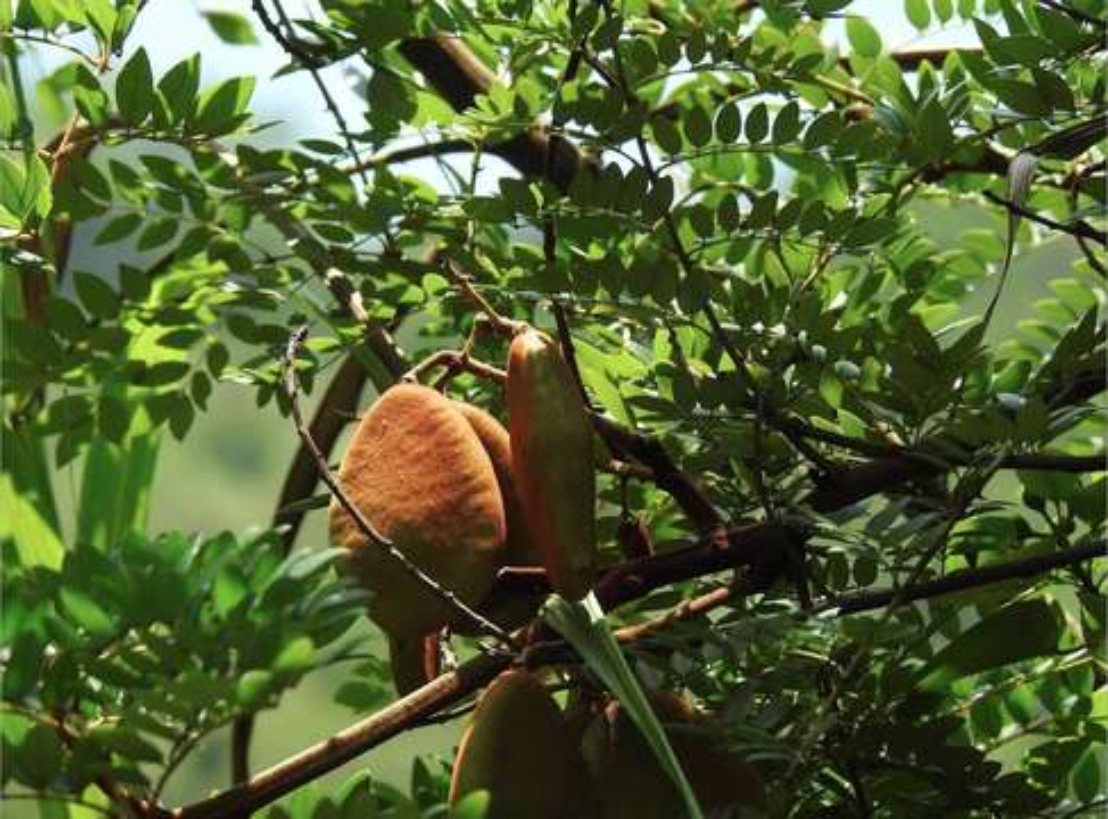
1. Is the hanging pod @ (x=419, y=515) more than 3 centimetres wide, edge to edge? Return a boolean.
true
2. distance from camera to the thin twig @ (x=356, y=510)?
124 centimetres
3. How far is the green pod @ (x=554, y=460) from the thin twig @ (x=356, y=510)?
9 centimetres
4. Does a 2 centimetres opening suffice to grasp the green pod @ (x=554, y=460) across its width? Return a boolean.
false
